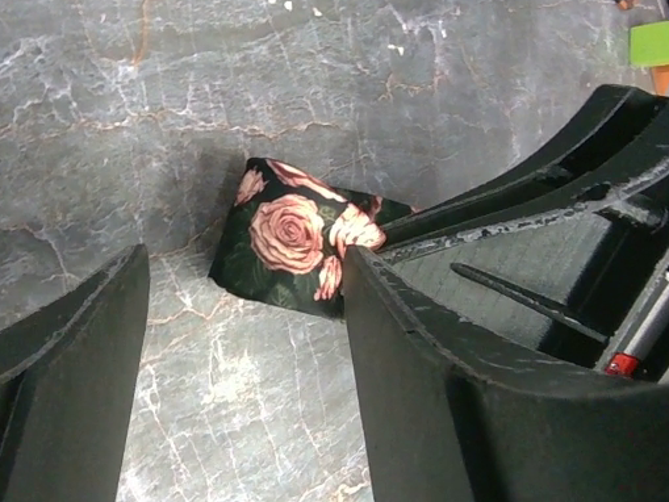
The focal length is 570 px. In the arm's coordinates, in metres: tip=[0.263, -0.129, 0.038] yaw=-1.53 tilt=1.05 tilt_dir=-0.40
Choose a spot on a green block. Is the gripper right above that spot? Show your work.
Green block: pixel (656, 49)
Going straight down, the gripper lands at: (187, 252)
Error right in the picture ≈ 0.338 m
Error up in the picture ≈ 0.111 m
Picture right, in the arm's axes = (cos(yaw), sin(yaw)) = (cos(-1.53), sin(-1.53)) = (0.041, -0.999)
Picture up, in the arm's axes = (-sin(yaw), cos(yaw)) = (0.999, 0.041)
Move = error right × picture right + error up × picture up = 0.338 × (0.041, -0.999) + 0.111 × (0.999, 0.041) = (0.125, -0.333) m
New position = tip + move = (0.263, -0.129) + (0.125, -0.333) = (0.388, -0.462) m
Length of the move = √(0.125² + (-0.333)²) = 0.356 m
Lined up (within 0.02 m)? 0.356 ≥ 0.02, so no
